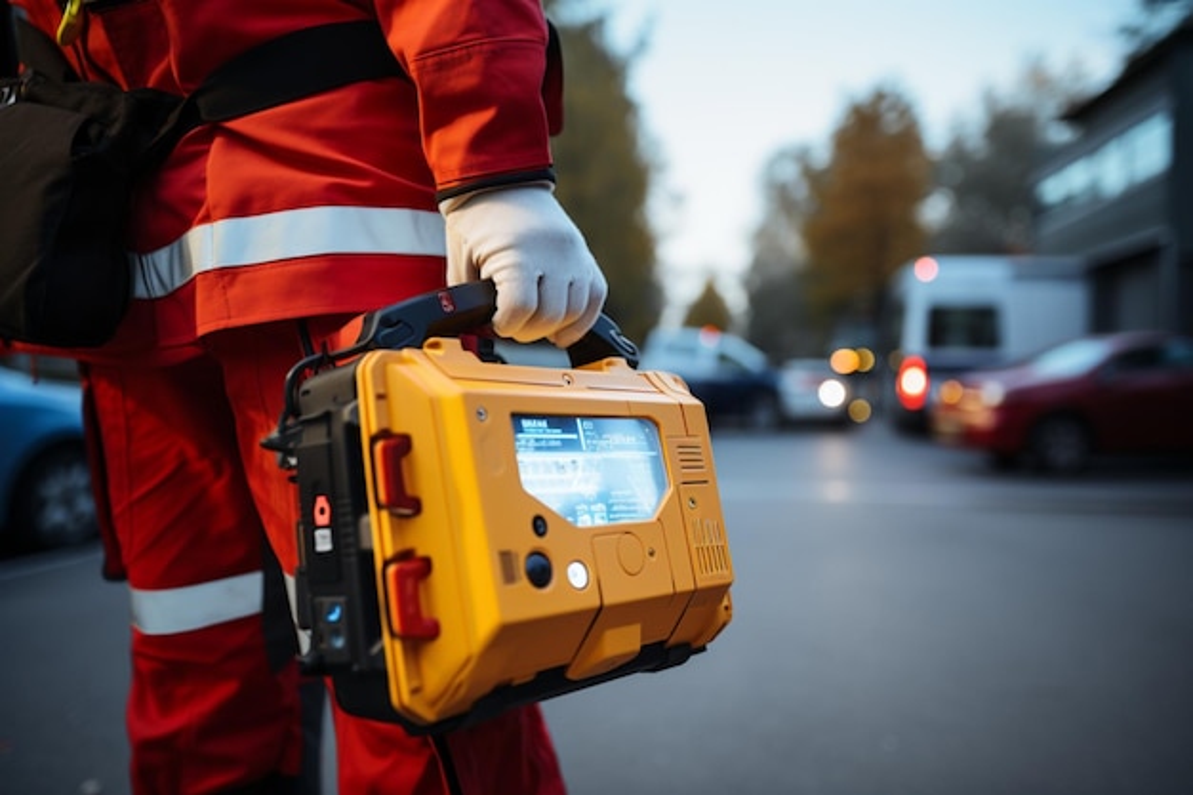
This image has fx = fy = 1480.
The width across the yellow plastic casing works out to 26 centimeters.
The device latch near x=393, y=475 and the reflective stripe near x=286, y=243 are 24 centimeters apart.
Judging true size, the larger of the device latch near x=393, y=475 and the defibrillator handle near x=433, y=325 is the defibrillator handle.
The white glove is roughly 9 centimeters across.
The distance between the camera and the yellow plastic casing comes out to 95 centimeters.
